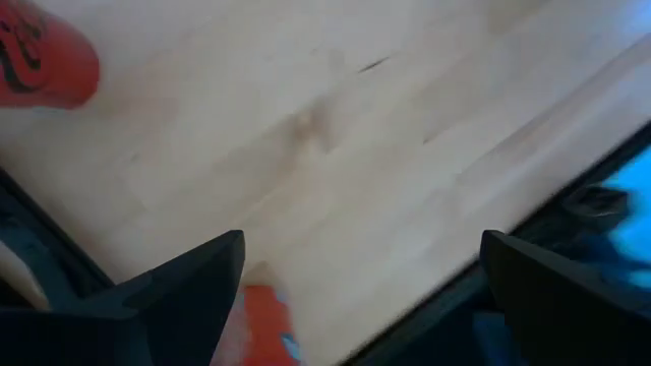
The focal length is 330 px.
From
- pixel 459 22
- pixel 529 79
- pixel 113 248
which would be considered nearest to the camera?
pixel 113 248

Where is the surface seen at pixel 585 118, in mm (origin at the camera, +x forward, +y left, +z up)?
(359, -283, 75)

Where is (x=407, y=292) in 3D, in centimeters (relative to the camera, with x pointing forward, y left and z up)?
(34.6, -8.3, -11.1)

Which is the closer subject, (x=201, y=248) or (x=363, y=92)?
(x=201, y=248)

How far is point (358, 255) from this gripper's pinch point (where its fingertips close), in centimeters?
22.1

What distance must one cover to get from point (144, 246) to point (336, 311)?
187 mm

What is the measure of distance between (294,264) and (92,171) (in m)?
0.183

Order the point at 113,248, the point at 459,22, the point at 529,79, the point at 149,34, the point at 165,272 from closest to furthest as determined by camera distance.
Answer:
the point at 165,272 < the point at 149,34 < the point at 113,248 < the point at 459,22 < the point at 529,79

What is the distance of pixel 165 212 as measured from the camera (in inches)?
10.77

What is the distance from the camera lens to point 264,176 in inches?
11.32

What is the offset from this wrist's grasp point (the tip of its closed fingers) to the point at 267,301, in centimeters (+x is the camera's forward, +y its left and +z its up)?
(16.7, 6.2, -7.7)

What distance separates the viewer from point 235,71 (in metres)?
0.266

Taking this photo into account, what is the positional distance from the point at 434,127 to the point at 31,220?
339 mm

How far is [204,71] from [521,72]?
0.987 ft

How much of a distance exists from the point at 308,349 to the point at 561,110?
366mm

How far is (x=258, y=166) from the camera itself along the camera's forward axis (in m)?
0.284

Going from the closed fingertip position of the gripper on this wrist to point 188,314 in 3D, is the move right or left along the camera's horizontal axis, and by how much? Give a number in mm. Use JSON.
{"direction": "left", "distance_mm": 41}

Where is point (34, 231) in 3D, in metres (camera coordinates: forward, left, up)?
(0.235, 0.212, -0.032)

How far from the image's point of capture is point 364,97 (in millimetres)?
295

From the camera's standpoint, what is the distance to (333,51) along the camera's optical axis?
281 millimetres

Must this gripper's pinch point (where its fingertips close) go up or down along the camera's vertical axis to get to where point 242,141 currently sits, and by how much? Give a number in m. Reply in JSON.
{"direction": "up", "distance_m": 0.057}

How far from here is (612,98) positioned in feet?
1.190

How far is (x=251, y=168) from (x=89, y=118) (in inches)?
4.98

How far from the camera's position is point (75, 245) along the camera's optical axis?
10.20 inches

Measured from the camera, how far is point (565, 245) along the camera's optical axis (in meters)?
0.340

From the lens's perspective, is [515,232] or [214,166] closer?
[214,166]
